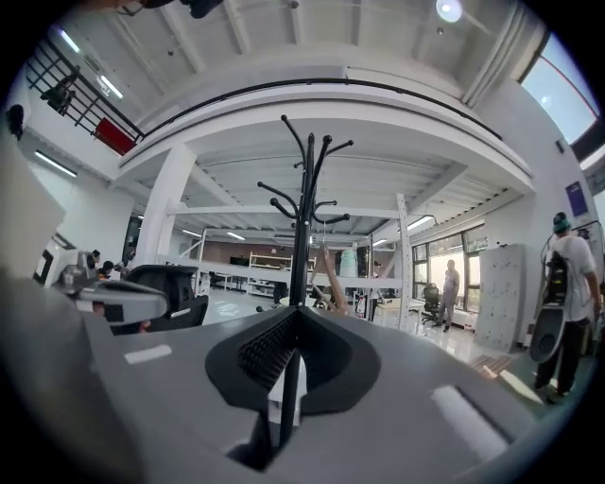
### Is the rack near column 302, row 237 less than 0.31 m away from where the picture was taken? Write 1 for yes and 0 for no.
0

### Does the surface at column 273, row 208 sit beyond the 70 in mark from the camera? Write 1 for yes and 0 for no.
0

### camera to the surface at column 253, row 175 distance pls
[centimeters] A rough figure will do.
Somewhere near 213 cm.

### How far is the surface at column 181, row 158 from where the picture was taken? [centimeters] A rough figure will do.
About 111 cm.

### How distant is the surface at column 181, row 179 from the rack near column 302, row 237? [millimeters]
Around 1604 mm, point to point.

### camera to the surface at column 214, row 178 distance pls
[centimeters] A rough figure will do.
Roughly 218 cm.

